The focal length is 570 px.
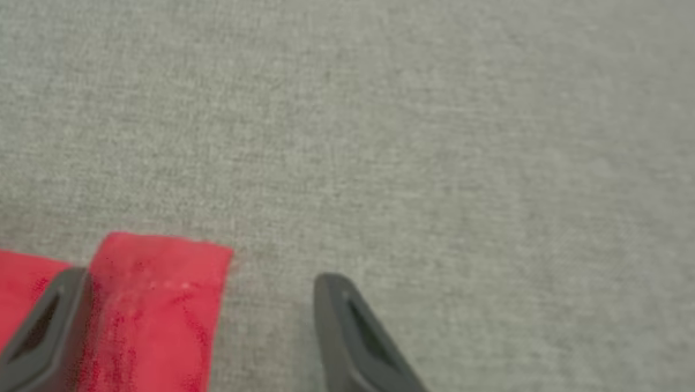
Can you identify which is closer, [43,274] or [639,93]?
[43,274]

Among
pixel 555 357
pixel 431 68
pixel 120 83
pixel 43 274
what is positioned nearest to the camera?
pixel 43 274

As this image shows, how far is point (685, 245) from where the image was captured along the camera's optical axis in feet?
0.482

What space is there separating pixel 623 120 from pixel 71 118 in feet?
0.466

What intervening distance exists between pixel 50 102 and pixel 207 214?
50 mm

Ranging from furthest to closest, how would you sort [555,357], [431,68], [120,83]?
[431,68], [120,83], [555,357]

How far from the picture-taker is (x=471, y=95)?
165 mm

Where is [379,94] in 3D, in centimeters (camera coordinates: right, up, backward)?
(0.7, 2.5, -15.7)

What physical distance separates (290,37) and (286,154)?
0.044 m

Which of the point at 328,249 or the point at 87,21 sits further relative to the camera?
the point at 87,21

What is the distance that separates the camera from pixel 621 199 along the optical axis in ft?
0.497

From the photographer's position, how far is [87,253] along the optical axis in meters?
0.105

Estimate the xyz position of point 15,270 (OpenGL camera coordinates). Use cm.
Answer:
(-6.2, -1.3, -9.5)

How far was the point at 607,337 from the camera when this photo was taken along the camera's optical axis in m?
0.124

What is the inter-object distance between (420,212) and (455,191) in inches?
0.44

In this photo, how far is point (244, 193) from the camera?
125mm

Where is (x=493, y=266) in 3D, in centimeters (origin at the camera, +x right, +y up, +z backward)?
(3.0, -1.5, -12.9)

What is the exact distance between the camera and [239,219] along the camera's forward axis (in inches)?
4.73

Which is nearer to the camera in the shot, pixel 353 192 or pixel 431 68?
pixel 353 192

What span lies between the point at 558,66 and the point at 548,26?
1.9 cm

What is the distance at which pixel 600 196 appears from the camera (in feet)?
0.495

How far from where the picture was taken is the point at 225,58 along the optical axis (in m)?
0.153

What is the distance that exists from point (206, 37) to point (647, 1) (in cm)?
14.7
